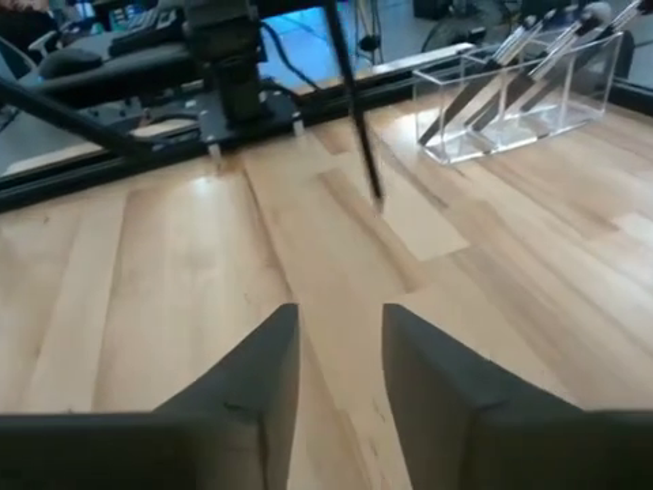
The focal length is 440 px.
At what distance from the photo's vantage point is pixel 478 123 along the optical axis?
420 mm

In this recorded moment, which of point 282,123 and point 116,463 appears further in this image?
point 282,123

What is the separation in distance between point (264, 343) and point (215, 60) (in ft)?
1.58

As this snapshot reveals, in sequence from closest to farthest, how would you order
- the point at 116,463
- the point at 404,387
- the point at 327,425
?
1. the point at 116,463
2. the point at 404,387
3. the point at 327,425

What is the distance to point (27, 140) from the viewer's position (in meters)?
3.12

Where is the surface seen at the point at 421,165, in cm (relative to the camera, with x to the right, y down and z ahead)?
(9.1, -7.7, 43.3)

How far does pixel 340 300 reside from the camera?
0.980 feet

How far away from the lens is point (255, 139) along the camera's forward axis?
0.54 m

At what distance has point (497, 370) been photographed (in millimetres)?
73

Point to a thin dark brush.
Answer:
(355, 101)

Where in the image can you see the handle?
[366, 150]

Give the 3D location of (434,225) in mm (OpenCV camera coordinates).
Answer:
(84, -15, 352)

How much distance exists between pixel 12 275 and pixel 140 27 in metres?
0.67

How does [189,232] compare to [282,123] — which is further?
[282,123]

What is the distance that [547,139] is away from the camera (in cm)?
43.8

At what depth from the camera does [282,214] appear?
15.69 inches

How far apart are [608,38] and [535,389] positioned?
17.37 inches

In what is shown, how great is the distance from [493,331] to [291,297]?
0.13 meters

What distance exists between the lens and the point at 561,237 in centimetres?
31.9
